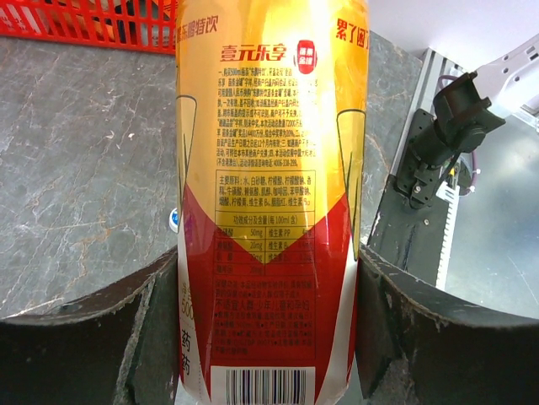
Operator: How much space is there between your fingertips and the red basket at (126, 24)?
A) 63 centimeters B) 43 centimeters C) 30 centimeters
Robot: B)
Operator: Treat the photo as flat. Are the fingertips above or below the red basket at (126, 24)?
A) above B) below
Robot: B)
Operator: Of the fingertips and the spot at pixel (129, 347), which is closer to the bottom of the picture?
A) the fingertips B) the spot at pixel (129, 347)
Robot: B)
